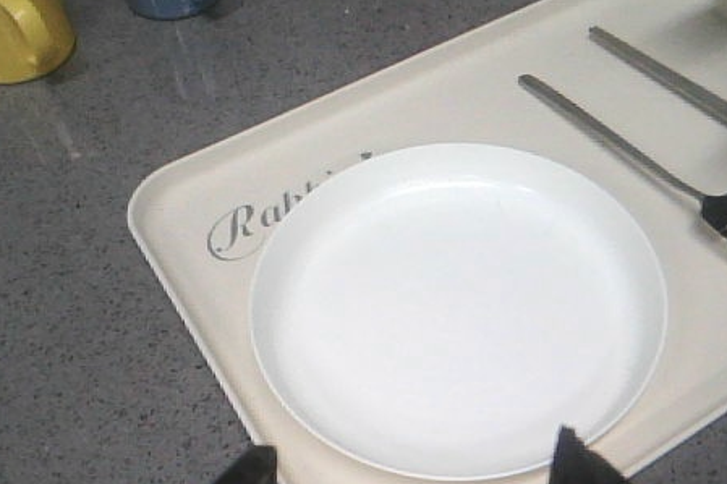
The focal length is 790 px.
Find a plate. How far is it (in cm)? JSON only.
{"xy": [460, 308], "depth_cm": 36.6}
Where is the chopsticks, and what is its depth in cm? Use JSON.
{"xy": [714, 109], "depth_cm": 43.6}
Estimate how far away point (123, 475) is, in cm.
32.9
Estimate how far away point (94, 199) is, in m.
0.424
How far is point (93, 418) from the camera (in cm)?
34.5
